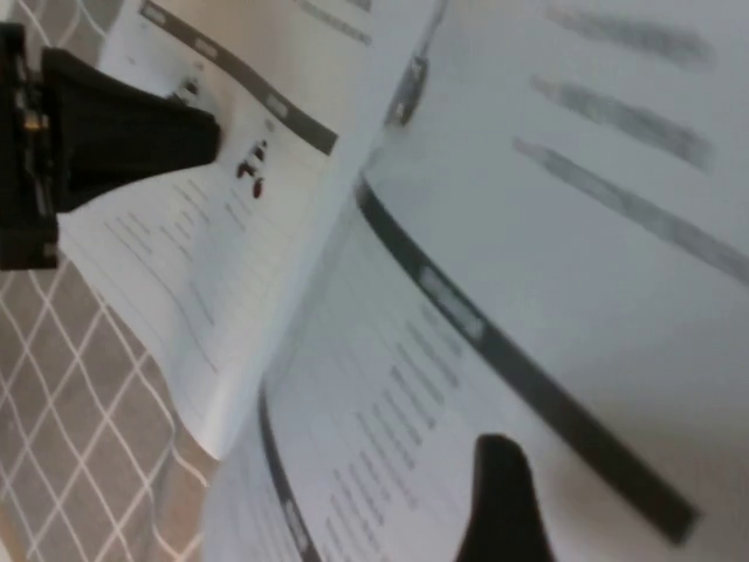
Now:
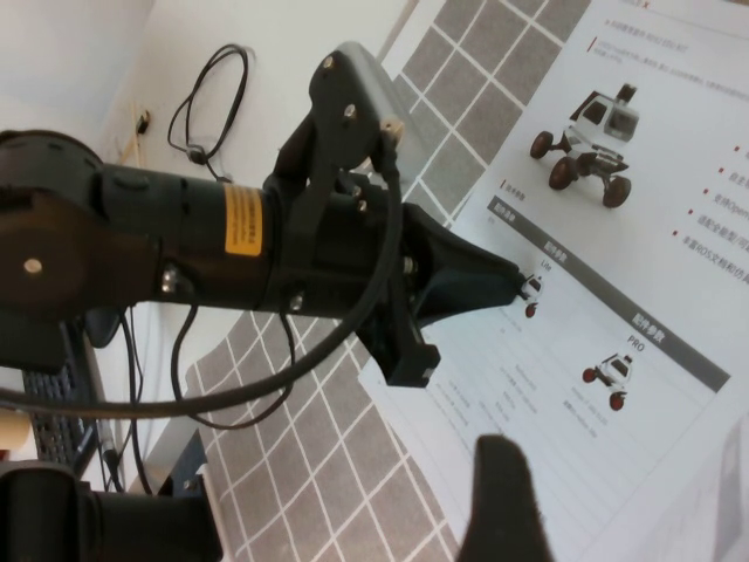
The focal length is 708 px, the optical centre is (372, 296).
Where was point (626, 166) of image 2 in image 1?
out of view
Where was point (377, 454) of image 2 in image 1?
[80, 307]
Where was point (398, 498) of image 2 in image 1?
[103, 347]
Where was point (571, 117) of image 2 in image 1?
out of view
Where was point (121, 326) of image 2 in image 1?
out of view
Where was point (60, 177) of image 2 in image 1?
moved
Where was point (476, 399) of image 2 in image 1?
[155, 225]
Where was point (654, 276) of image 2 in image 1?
[284, 51]
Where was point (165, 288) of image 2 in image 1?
moved
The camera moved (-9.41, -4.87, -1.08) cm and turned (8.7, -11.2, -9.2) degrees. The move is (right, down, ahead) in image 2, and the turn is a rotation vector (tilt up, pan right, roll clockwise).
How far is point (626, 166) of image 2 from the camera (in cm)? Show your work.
In image 1: out of view, so can't triangulate
Depth by eye ≈ 36.1 cm
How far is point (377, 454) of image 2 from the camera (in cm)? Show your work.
In image 1: (80, 307)
Lens distortion: small
Corrected for the turn = (80, 307) rotated by (-8.7, 11.2, 9.2) degrees = (223, 378)
Parallax in x = 223 − 377 = -154 px
Pixels from centre = 223 − 372 = -149 px
Depth = (focal length × move right − pixels from centre × move ahead) ÷ parallax = (708 × (-9.41) − (-149) × (-1.08)) ÷ (-154) = (-6662.28 − 160.92) ÷ (-154) = -6823.2 ÷ (-154) = 44.3 cm
